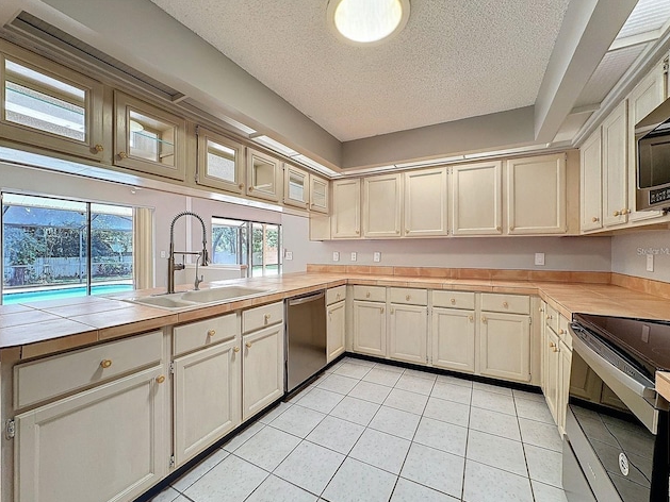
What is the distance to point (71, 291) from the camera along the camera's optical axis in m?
5.40

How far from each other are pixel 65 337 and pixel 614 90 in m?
3.12

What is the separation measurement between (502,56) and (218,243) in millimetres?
6847

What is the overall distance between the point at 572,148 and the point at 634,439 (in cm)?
257

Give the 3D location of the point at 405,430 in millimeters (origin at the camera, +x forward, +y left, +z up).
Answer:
(1979, -487, -1244)

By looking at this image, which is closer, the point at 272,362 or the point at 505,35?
the point at 505,35

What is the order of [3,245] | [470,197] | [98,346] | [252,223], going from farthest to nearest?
[252,223], [3,245], [470,197], [98,346]

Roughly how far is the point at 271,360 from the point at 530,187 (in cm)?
283

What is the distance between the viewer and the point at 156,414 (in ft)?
4.64

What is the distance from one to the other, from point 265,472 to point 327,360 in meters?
1.34

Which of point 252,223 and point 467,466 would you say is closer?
point 467,466

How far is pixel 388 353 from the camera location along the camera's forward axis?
3.07m

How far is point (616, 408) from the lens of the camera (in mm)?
1013

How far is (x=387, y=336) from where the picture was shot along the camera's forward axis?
121 inches

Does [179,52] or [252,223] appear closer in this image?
[179,52]

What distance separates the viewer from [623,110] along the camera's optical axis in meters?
1.74

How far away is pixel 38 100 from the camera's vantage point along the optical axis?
1282 mm

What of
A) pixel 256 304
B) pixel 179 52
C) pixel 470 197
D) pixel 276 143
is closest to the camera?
pixel 179 52

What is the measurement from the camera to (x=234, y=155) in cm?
230

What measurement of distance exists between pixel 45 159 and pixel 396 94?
86.2 inches

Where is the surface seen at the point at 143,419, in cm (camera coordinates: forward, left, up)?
(136, 91, -80)

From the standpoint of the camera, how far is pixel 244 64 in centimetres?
188

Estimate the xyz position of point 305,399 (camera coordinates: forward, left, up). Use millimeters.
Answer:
(2395, 248, -1244)
